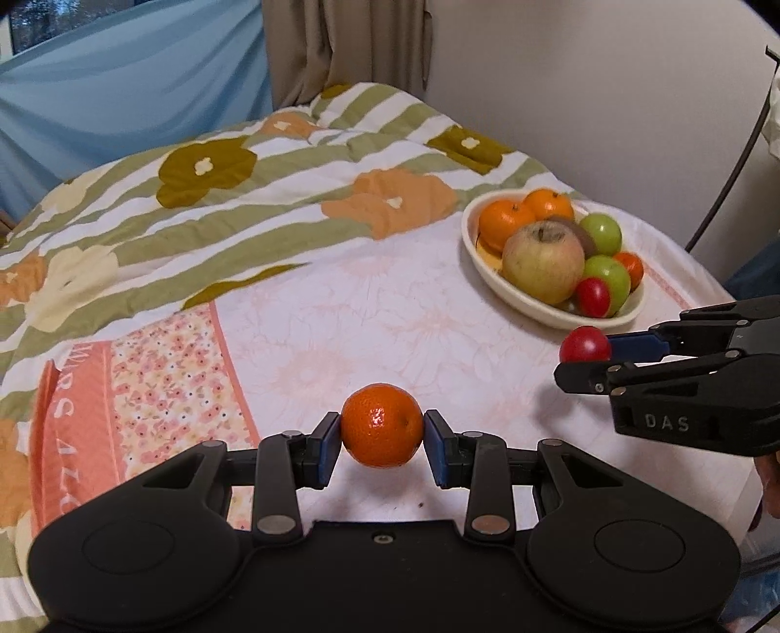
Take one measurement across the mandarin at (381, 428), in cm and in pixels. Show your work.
True size ≈ 3.5 cm
Edge pixels: (381, 383), (381, 468)
Size in pixels = 468 - 383 = 85 px
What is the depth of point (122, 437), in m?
0.212
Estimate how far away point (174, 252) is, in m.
0.599
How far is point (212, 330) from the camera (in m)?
0.275
